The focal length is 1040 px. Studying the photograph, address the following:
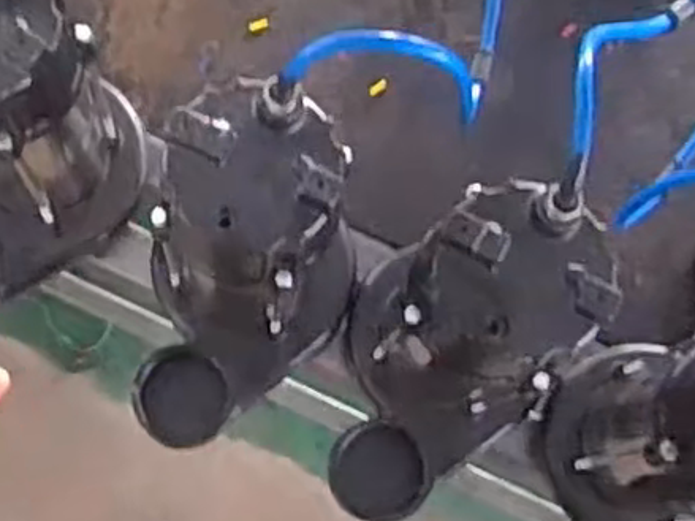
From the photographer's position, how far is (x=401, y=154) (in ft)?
2.65

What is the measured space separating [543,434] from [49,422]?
0.85 m

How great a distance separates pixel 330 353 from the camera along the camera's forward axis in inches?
28.90

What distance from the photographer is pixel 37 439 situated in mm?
1367

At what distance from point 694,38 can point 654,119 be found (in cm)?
6.5

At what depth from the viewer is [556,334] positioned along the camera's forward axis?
508 mm

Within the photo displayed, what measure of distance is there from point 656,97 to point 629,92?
0.02 meters

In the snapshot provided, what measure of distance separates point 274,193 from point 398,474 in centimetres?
25.6

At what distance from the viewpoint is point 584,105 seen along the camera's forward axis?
48.7cm

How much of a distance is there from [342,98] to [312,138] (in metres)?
0.28

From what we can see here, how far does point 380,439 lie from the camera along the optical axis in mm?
692

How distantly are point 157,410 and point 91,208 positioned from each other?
14.8 cm

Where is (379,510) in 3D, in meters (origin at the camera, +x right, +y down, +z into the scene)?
(0.020, 0.163, 0.684)

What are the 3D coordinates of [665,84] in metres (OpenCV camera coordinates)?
(0.237, -0.132, 0.804)

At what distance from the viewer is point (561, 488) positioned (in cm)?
70.7

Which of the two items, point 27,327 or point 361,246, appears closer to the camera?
point 361,246

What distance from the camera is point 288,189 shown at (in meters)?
0.51

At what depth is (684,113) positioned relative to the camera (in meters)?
0.80

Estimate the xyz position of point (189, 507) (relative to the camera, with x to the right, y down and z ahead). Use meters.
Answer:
(-0.218, 0.339, 1.417)
